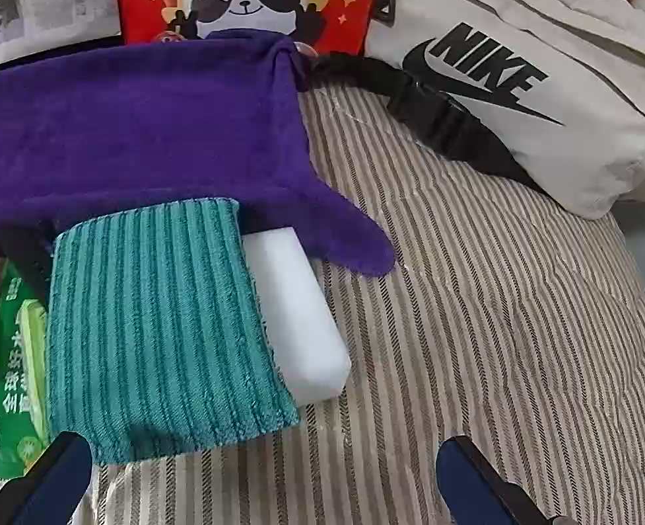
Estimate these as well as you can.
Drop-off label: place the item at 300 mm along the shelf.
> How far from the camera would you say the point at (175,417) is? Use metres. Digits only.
0.116
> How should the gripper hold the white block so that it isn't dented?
Grip its sides gently
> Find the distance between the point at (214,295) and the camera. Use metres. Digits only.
0.142
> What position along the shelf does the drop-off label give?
The label gives a position of 300 mm along the shelf.
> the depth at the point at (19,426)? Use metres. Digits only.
0.136
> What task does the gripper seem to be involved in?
It seems to be picking up or sorting household items on a striped fabric surface.
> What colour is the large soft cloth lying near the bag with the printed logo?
The large soft cloth is purple.
